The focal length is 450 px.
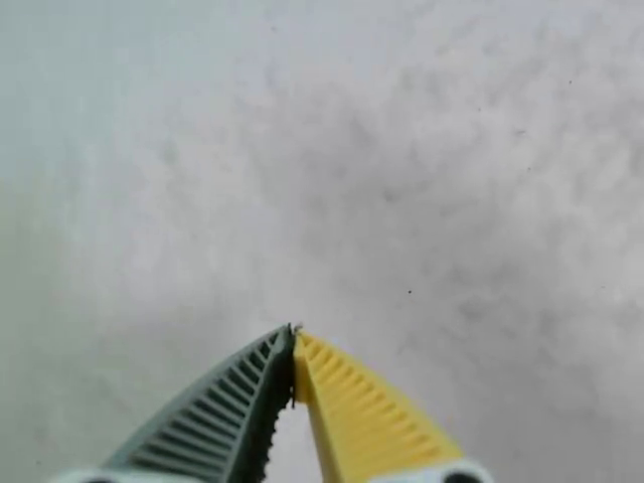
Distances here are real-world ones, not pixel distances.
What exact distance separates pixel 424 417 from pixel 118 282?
0.451 ft

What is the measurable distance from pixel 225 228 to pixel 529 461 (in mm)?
142

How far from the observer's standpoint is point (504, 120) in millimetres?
199

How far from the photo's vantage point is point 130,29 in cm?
21.9

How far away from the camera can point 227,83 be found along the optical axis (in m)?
0.208

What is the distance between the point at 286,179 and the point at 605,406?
5.83 inches

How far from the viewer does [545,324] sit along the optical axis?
0.173 meters

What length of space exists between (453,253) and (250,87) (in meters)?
0.116

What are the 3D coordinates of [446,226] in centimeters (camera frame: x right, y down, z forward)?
(5.0, -0.6, 18.5)

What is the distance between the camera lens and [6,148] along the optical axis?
7.92 inches

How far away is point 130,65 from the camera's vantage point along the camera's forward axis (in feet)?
0.697

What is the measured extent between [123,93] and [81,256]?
0.077 meters

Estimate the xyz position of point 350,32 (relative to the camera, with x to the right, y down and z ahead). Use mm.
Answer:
(13, -98, 214)

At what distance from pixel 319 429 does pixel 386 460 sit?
2.0 cm

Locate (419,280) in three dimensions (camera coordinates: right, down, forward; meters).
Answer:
(0.037, 0.015, 0.178)

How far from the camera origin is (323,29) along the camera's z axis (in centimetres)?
21.5

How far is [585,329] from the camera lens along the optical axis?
17.2 centimetres

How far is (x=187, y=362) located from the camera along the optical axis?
17.1cm
